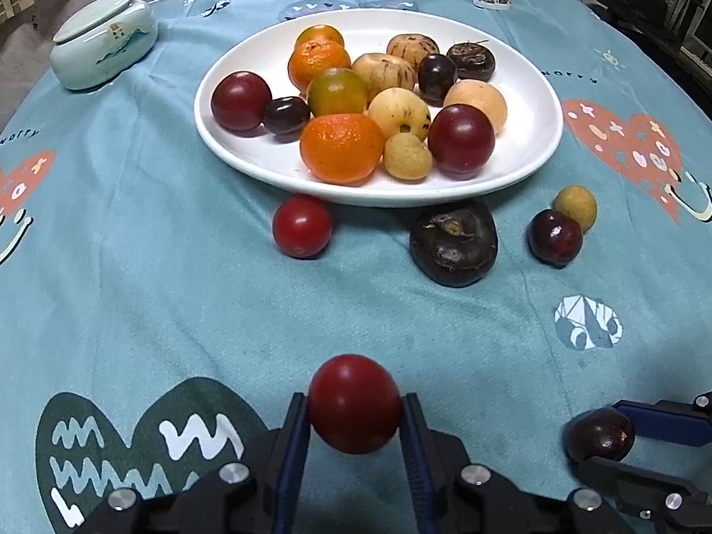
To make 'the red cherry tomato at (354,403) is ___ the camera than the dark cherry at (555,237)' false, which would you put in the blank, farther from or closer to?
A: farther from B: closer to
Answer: A
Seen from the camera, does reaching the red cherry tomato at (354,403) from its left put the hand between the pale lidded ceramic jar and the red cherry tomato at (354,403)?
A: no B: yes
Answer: B
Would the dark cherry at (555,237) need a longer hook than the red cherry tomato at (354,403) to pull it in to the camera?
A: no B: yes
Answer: B
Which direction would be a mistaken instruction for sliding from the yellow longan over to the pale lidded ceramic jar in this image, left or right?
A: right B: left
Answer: A
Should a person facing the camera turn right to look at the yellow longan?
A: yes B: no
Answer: B
